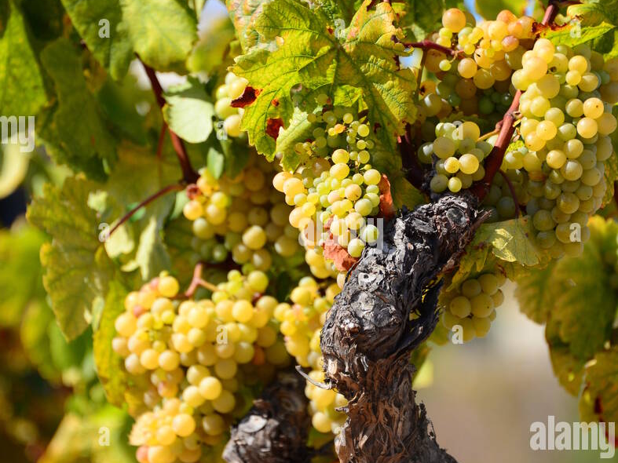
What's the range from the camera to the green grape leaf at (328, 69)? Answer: 34.0 inches
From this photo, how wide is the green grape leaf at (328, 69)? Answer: 4.4 inches
